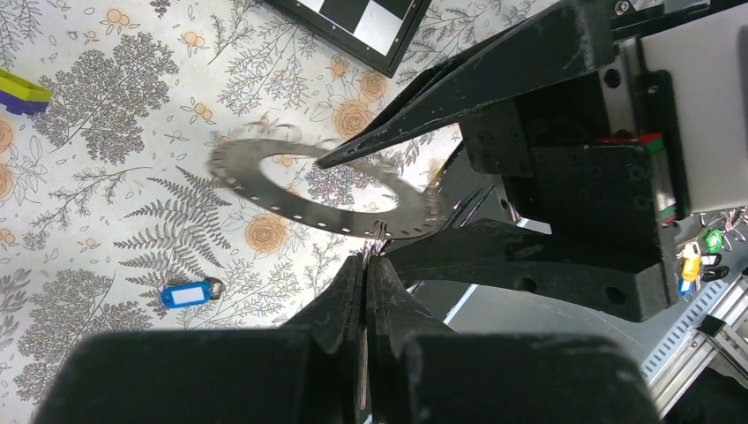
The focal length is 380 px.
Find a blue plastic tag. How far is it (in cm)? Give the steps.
Location: (185, 295)
Opposite edges: (161, 299), (211, 291)
Size in the image = √((211 - 161)² + (299 - 291)²) = 51 px
Actual size ≈ 5.0 cm
Distance from the camera = focal length · actual size / size in the image = 380 · 5.0 / 51 = 37.3 cm
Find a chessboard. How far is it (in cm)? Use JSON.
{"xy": [370, 26], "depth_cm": 34.9}
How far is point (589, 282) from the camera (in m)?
0.138
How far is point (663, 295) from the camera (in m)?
0.129
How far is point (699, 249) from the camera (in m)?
0.546
